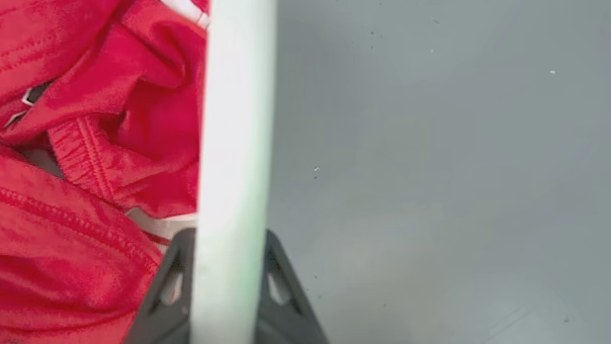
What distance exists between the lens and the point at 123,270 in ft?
0.708

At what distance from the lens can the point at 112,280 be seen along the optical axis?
8.42 inches

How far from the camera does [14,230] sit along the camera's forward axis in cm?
20.0

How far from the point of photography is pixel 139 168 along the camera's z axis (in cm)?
22.5

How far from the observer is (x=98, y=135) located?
220mm

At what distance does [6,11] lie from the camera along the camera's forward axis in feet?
0.656

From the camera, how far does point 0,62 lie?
198mm

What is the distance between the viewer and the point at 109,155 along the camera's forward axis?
0.726 ft
